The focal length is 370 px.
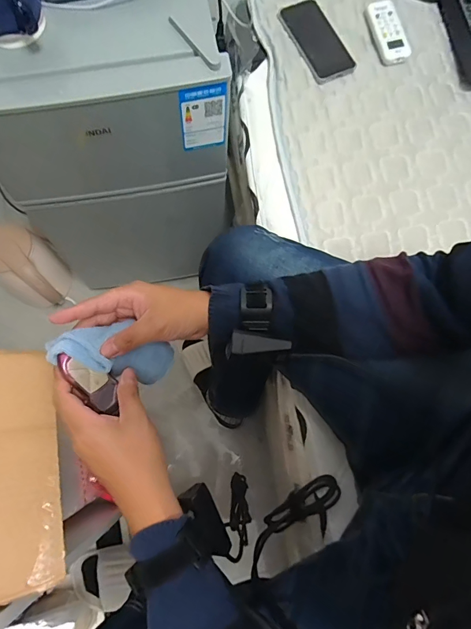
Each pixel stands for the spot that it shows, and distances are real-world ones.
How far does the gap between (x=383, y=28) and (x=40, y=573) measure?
0.963 m

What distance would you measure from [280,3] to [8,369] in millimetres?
787

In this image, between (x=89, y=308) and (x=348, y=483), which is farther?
(x=348, y=483)

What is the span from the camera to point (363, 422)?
46.7cm

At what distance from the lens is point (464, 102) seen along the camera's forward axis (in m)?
0.715

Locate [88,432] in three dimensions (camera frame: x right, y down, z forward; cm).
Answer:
(-14.1, 11.3, 34.0)

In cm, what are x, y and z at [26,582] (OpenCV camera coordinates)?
(-19.6, 25.3, 32.4)

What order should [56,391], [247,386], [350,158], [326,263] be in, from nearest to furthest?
1. [56,391]
2. [326,263]
3. [350,158]
4. [247,386]

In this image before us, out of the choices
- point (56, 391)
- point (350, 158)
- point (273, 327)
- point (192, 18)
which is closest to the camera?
point (56, 391)

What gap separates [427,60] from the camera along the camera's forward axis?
2.345 ft

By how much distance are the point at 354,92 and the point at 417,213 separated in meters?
0.252

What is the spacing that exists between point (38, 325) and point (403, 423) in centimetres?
94.9

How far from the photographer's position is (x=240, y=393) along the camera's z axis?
0.808 metres

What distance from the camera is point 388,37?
71.2cm

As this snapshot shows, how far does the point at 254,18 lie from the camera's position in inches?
28.52

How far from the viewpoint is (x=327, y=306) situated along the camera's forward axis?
1.370ft

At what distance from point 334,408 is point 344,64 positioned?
23.96 inches

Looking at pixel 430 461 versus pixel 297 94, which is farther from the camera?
pixel 297 94

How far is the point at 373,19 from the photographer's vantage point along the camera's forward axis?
2.380 feet

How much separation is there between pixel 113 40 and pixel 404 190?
0.510 metres

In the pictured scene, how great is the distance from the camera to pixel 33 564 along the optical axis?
333 millimetres

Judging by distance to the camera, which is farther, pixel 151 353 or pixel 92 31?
pixel 92 31

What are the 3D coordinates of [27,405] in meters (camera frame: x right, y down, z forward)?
(-0.222, 0.098, 0.376)
